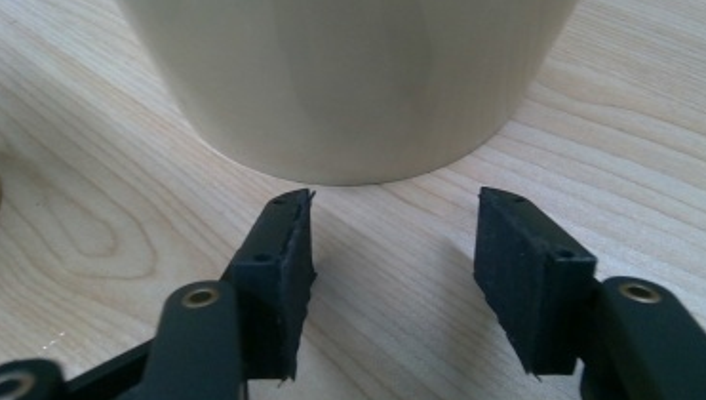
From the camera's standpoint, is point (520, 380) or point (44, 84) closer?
point (520, 380)

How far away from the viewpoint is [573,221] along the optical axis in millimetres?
116

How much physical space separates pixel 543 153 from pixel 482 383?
0.072m

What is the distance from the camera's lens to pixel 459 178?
0.124 m

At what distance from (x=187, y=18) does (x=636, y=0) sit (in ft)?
0.590

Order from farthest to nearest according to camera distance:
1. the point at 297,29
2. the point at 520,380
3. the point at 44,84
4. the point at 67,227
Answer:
the point at 44,84, the point at 67,227, the point at 520,380, the point at 297,29

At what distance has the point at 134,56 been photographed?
0.154m

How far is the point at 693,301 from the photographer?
0.342 ft

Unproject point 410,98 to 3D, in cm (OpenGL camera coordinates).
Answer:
(1.3, 2.3, -9.4)

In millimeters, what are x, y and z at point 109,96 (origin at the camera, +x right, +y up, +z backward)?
(-84, 36, -144)

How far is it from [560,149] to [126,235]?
0.433 ft

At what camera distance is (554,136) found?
13.2 cm

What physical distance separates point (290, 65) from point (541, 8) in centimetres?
5.6

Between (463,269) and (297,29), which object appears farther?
(463,269)

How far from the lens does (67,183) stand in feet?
0.412

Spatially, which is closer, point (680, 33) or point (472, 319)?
point (472, 319)

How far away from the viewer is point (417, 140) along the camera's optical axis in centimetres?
10.9

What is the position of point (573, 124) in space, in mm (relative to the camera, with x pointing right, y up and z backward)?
(73, 25, -134)

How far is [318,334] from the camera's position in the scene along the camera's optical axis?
0.102 m

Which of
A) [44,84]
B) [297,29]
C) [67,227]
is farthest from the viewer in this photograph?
[44,84]

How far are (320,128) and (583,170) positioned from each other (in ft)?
0.271

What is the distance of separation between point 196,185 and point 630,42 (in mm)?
165

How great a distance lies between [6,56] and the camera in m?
0.155
